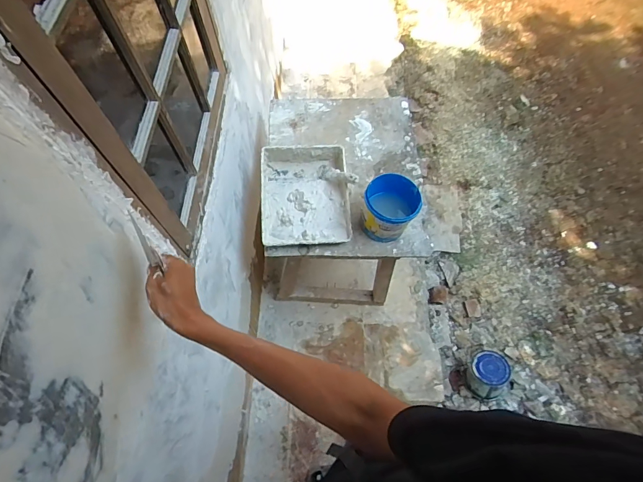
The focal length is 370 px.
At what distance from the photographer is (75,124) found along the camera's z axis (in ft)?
1.531

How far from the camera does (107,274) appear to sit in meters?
0.527

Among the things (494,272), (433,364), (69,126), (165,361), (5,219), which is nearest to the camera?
(5,219)

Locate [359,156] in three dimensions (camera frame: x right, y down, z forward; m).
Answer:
(0.140, -0.309, 1.362)

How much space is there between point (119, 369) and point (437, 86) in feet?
8.693

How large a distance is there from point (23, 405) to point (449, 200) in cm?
203.1

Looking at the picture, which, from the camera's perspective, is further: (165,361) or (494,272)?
(494,272)

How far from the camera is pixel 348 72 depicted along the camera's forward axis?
2.374 meters

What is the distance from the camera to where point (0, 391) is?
354 mm

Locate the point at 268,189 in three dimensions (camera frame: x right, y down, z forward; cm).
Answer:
(-17.9, -17.2, 123.7)

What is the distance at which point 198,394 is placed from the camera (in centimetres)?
89.4

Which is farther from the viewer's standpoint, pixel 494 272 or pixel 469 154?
pixel 469 154

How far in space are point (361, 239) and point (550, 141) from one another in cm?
188.4

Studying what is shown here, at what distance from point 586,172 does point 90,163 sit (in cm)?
263.2

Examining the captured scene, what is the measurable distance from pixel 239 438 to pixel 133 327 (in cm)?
88.4

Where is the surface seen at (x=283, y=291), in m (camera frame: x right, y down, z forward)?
(-0.157, 0.207, 1.523)

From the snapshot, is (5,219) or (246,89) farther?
(246,89)

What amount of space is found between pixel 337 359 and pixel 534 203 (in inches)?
57.61

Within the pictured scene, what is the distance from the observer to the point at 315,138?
4.627ft

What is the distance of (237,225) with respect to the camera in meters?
1.231

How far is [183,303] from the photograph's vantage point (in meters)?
0.485

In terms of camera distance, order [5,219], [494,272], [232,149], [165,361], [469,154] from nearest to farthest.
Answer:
[5,219]
[165,361]
[232,149]
[494,272]
[469,154]

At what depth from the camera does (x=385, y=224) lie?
1075 millimetres
